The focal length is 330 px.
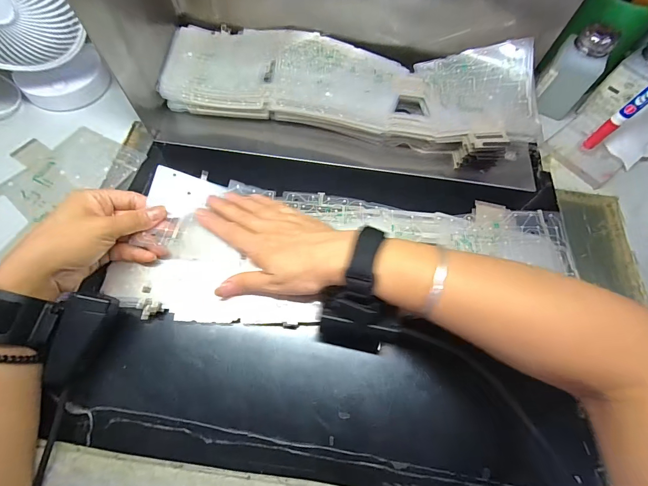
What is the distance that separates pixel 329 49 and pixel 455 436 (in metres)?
0.450

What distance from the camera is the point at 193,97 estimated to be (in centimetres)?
39.9

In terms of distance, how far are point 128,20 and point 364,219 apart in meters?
0.318

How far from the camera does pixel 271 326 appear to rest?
311mm

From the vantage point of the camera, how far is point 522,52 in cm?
40.3

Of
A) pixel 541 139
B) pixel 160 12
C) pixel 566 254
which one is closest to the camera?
pixel 566 254

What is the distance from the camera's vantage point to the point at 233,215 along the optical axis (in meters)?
0.333

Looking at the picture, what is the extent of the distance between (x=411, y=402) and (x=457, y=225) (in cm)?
18.7

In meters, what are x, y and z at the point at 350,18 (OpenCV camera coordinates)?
(0.033, -0.281, 0.412)

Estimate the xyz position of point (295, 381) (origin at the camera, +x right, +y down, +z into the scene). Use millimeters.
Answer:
(-25, 122, 289)

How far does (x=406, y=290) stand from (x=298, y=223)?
123 mm

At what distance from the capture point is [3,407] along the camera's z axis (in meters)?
0.239

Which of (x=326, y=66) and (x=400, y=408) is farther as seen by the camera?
(x=326, y=66)

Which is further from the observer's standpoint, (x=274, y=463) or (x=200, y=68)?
(x=200, y=68)

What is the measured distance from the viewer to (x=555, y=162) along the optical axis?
1.387ft

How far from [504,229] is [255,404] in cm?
30.8

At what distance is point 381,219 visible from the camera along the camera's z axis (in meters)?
0.358

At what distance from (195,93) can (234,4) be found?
0.124 m

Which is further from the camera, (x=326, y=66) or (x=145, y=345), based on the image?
(x=326, y=66)

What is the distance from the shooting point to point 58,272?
26.9 centimetres

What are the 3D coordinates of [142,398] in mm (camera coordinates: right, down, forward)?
(-157, 134, 284)

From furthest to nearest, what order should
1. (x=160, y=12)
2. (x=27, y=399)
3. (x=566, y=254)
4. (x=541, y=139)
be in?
(x=541, y=139) > (x=160, y=12) > (x=566, y=254) > (x=27, y=399)

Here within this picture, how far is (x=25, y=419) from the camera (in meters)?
0.251
